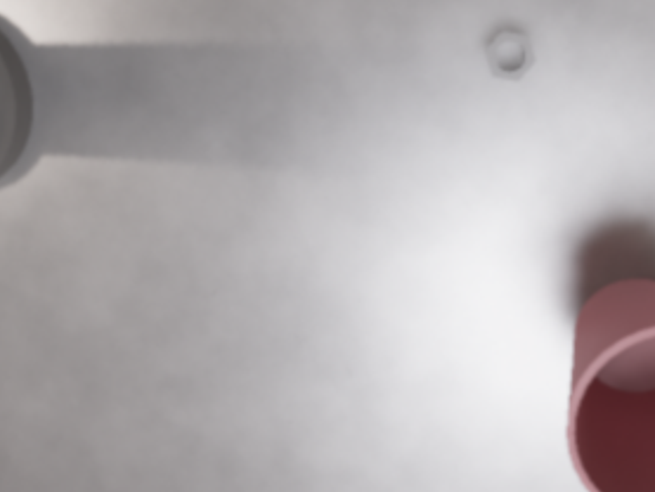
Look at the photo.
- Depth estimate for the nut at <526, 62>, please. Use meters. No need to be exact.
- It's roughly 0.38 meters from the lens.
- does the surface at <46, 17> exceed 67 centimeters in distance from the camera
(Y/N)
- N
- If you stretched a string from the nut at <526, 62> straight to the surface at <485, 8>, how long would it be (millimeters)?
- Looks like 30 millimeters.
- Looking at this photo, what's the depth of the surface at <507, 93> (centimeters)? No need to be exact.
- It's about 40 centimeters away.
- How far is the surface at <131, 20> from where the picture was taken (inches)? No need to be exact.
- Around 16 inches.
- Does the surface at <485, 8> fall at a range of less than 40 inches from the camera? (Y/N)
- Y
